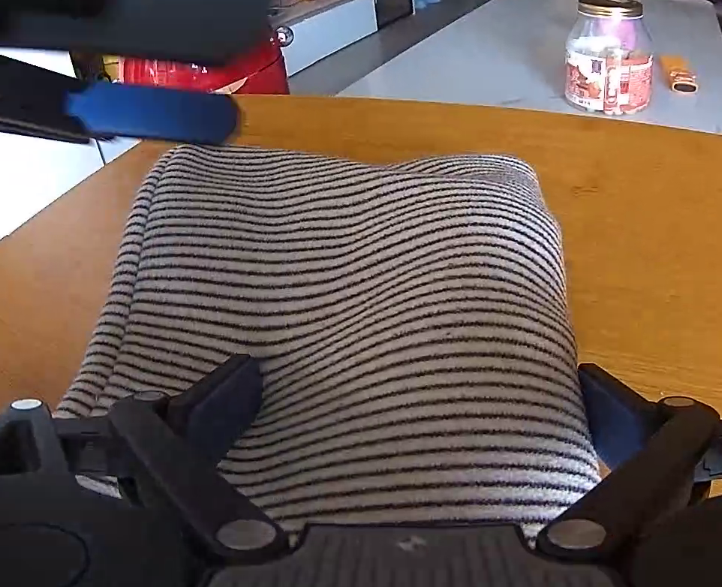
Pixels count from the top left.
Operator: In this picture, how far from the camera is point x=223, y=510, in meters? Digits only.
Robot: 0.066
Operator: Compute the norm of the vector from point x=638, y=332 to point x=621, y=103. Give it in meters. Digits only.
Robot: 0.519
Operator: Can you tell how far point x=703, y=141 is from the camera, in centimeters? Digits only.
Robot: 32.1
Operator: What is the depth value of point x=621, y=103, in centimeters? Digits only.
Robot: 61.3
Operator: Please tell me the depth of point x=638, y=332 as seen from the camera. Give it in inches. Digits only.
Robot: 8.2
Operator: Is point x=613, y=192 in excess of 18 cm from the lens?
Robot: yes
